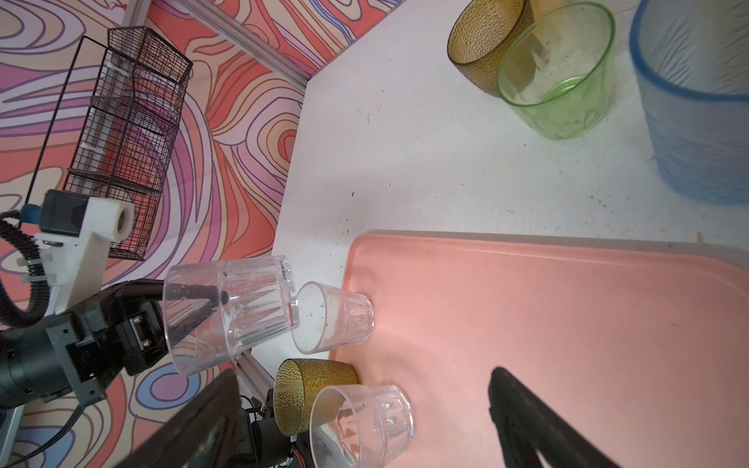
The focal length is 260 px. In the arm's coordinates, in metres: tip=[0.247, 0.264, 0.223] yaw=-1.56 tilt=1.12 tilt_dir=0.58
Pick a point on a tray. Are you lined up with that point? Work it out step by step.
Tray: pixel (620, 330)
Where the gripper would land if lowered vertically: (536, 363)
Gap right in the picture: about 0.059 m
Gap up in the picture: about 0.021 m
Picture right, in the arm's axes = (cos(yaw), sin(yaw)) = (cos(-1.56), sin(-1.56)) = (0.011, -1.000)
Picture up, in the arm's axes = (-sin(yaw), cos(yaw)) = (1.000, 0.011)
Move = gap right * picture right + gap up * picture up = 0.059 * (0.011, -1.000) + 0.021 * (1.000, 0.011) = (0.022, -0.059) m
Target = tip + move = (0.247, 0.264) + (0.022, -0.059) = (0.269, 0.205) m
Length of the move = sqrt(0.022^2 + (-0.059)^2) = 0.063 m
Lined up (within 0.02 m)? 0.063 >= 0.02, so no
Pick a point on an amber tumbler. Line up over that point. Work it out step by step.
Amber tumbler: pixel (492, 22)
Where the gripper would land if lowered vertically: (536, 363)
Gap right in the picture: about 0.047 m, ignoring height (the point only appears left of the landing spot because of the viewpoint)
Gap up in the picture: about 0.307 m
Picture right, in the arm's axes = (cos(yaw), sin(yaw)) = (cos(-1.56), sin(-1.56)) = (0.011, -1.000)
Picture up, in the arm's axes = (-sin(yaw), cos(yaw)) = (1.000, 0.011)
Move = gap right * picture right + gap up * picture up = 0.047 * (0.011, -1.000) + 0.307 * (1.000, 0.011) = (0.308, -0.044) m
Target = tip + move = (0.247, 0.264) + (0.308, -0.044) = (0.555, 0.220) m
Length of the move = sqrt(0.308^2 + (-0.044)^2) = 0.311 m
Lined up to begin with (within 0.02 m)? 0.311 >= 0.02, so no
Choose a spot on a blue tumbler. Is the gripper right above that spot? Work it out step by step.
Blue tumbler: pixel (669, 23)
Where the gripper would land if lowered vertically: (536, 363)
Gap right in the picture: about 0.118 m
Gap up in the picture: about 0.136 m
Picture right, in the arm's axes = (cos(yaw), sin(yaw)) = (cos(-1.56), sin(-1.56)) = (0.011, -1.000)
Picture up, in the arm's axes = (-sin(yaw), cos(yaw)) = (1.000, 0.011)
Move = gap right * picture right + gap up * picture up = 0.118 * (0.011, -1.000) + 0.136 * (1.000, 0.011) = (0.137, -0.117) m
Target = tip + move = (0.247, 0.264) + (0.137, -0.117) = (0.384, 0.147) m
Length of the move = sqrt(0.137^2 + (-0.117)^2) = 0.180 m
Lined up (within 0.02 m)? 0.180 >= 0.02, so no
